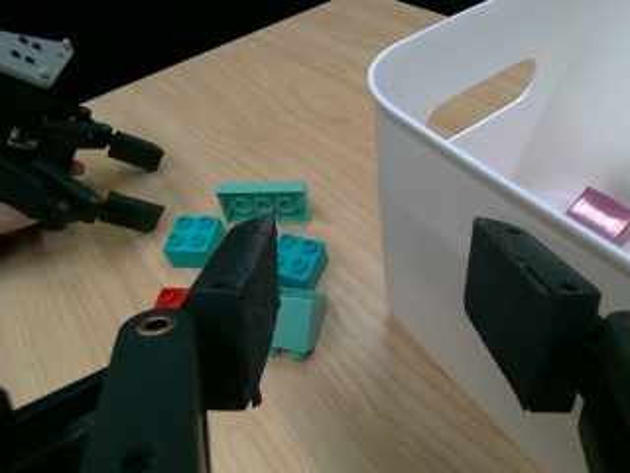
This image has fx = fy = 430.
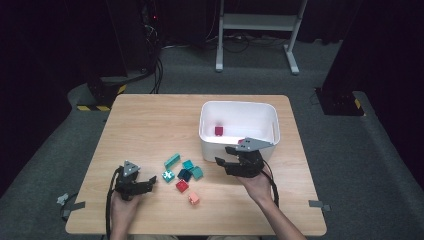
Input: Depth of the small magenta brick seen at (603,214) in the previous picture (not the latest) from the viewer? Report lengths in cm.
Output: 24.5
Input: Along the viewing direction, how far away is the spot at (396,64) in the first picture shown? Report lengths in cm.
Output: 16.6
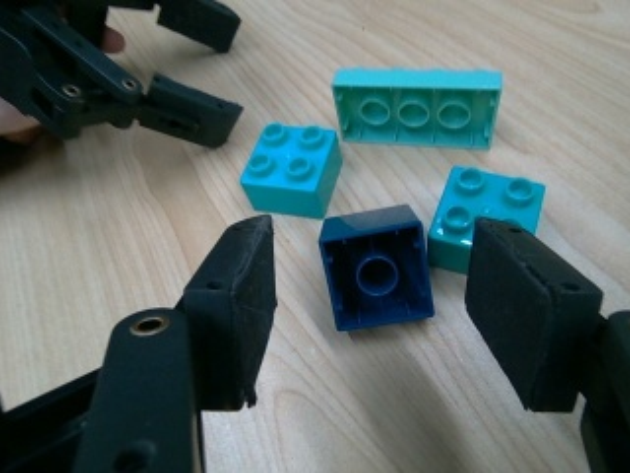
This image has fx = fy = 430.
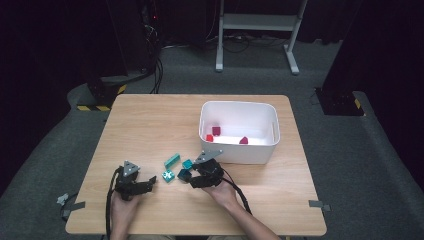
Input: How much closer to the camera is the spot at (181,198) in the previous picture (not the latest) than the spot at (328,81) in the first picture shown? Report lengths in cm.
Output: 25.8
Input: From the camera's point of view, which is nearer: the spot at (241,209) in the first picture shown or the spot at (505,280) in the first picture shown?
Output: spot at (505,280) in the first picture shown
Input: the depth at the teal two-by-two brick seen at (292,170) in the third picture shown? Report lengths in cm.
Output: 16.3
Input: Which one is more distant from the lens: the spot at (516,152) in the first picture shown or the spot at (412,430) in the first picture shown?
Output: spot at (516,152) in the first picture shown
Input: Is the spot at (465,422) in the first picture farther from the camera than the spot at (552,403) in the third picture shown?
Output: yes
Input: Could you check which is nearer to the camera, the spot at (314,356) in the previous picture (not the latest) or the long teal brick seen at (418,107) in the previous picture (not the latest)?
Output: spot at (314,356) in the previous picture (not the latest)
